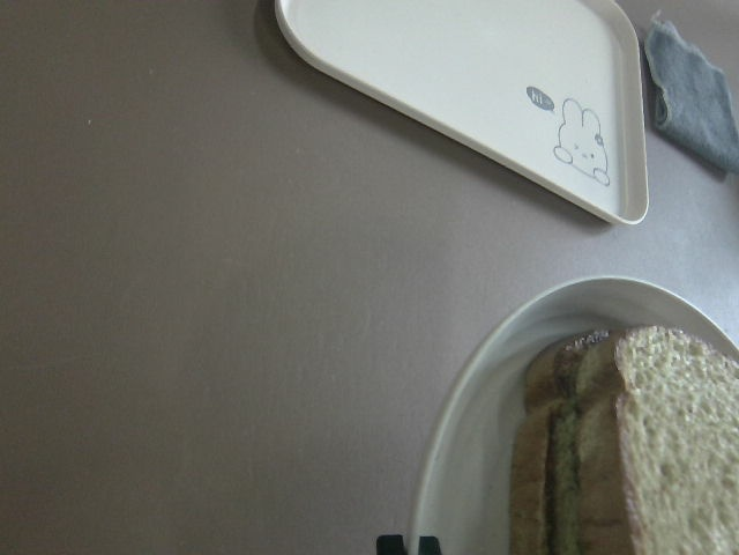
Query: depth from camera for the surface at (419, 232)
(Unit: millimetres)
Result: Somewhere near 309 millimetres.
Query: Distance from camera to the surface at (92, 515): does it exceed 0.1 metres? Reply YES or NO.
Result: YES.
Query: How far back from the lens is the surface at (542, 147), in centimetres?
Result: Approximately 38.4 centimetres.
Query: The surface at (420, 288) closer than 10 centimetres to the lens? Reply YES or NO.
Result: NO.
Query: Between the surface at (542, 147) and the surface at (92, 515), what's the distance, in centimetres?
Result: 34.5 centimetres
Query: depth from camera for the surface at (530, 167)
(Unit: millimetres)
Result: I'd estimate 372 millimetres.
